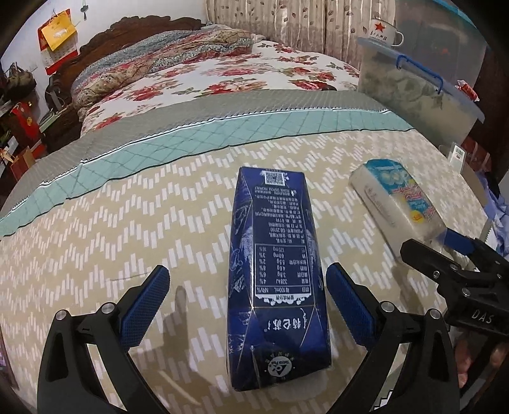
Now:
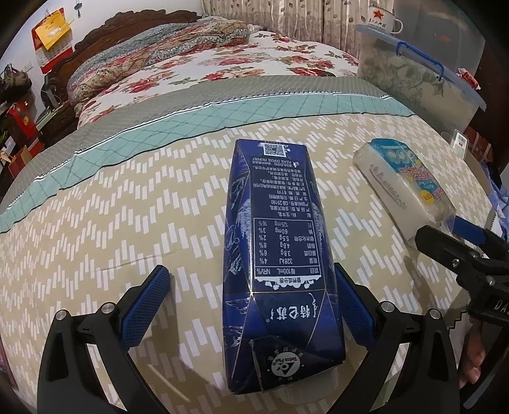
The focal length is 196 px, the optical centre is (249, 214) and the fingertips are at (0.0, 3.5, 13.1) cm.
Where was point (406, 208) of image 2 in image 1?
[396, 227]
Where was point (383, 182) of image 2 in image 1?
[377, 202]
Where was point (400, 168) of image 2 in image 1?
[393, 189]
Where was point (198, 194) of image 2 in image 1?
[203, 213]
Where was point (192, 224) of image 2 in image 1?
[197, 241]
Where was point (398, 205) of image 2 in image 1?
[389, 224]
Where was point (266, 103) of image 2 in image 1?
[268, 120]
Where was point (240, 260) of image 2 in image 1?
[243, 280]
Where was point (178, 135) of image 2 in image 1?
[183, 152]
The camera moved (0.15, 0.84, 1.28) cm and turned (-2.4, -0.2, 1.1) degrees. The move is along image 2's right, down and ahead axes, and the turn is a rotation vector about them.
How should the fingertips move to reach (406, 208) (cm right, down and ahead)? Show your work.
Match in image 1: (396, 227)
Lens distortion: too large to triangulate
Estimated depth: about 11.6 cm
Right of the camera: about 12.2 cm
Down from the camera: about -0.4 cm
From the fingertips = (right, down, depth) - fingertips = (12.2, -0.4, 11.6) - (0.0, 3.5, 13.1) = (12.2, -3.9, -1.5) cm
Between the fingers? no
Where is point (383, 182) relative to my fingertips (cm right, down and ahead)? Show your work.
Match in image 1: (377, 202)
Lens distortion: too large to triangulate
Estimated depth: about 13.5 cm
Right of the camera: about 11.3 cm
Down from the camera: about -2.7 cm
From the fingertips = (right, down, depth) - fingertips = (11.3, -2.7, 13.5) - (0.0, 3.5, 13.1) = (11.3, -6.2, 0.4) cm
Between the fingers? no
